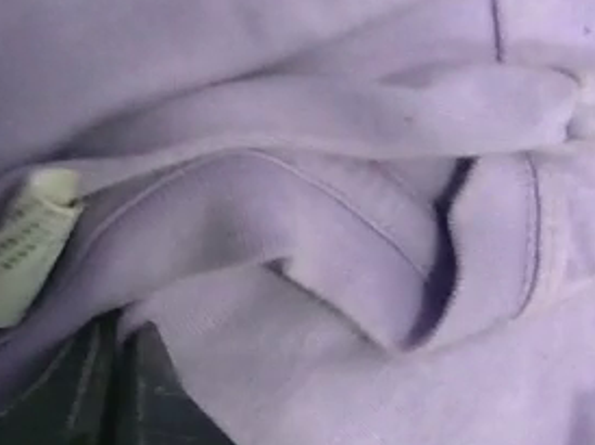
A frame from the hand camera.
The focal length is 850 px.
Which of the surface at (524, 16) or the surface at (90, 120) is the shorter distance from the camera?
the surface at (90, 120)

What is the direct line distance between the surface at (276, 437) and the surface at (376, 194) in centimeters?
4.5 centimetres

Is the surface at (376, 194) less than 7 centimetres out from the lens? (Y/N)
N

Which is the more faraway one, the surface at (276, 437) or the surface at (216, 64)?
the surface at (276, 437)

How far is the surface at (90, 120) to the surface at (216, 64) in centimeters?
2.1 centimetres

